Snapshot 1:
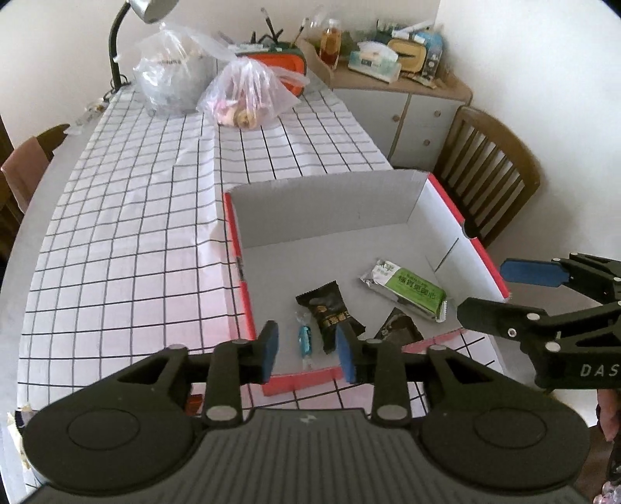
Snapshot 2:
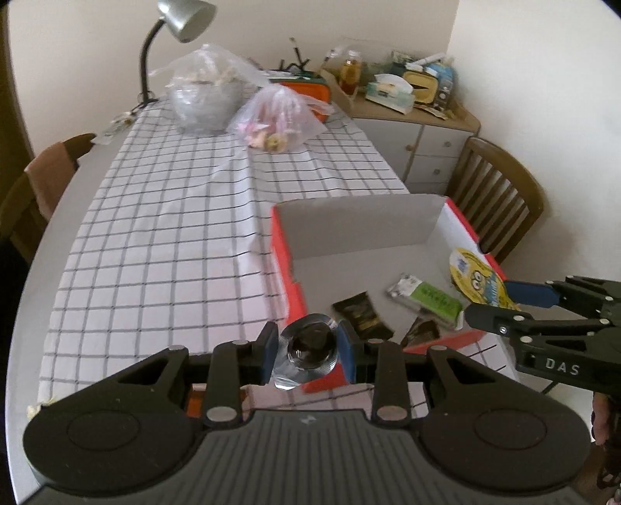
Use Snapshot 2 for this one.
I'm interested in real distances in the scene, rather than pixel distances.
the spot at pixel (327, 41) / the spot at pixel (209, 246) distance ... 94.5 centimeters
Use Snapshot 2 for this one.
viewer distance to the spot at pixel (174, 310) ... 35.8 centimeters
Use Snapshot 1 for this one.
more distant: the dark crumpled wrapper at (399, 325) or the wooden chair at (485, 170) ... the wooden chair
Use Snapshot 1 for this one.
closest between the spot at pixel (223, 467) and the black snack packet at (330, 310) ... the spot at pixel (223, 467)
